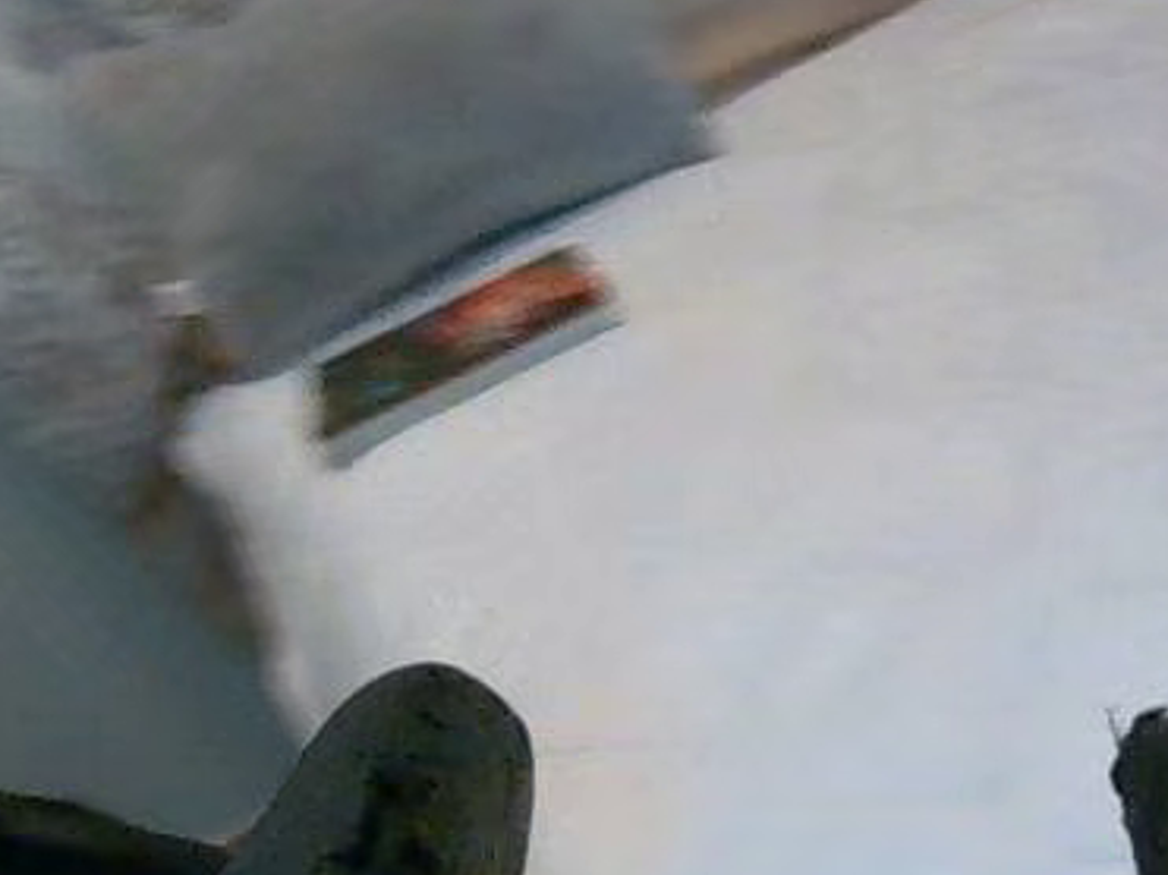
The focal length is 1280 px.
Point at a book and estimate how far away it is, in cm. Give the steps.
Position in the image: (536, 310)
Opposite edges: (319, 420), (598, 273)
Apparent size = √((598 - 319)² + (420 - 273)²) = 315 px
Actual size ≈ 20.4 cm
Depth = focal length · actual size / apparent size = 1280 · 20.4 / 315 = 82.9 cm
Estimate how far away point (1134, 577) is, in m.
0.44
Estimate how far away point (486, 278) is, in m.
0.91
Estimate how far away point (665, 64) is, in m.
0.95
